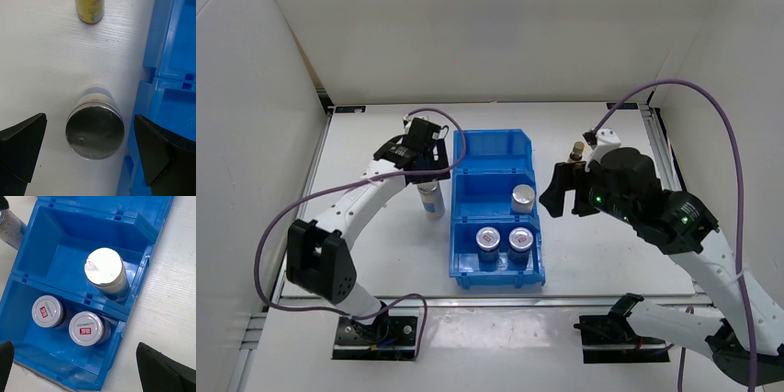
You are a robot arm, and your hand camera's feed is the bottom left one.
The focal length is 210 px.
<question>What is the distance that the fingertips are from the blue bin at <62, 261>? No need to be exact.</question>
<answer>15 in</answer>
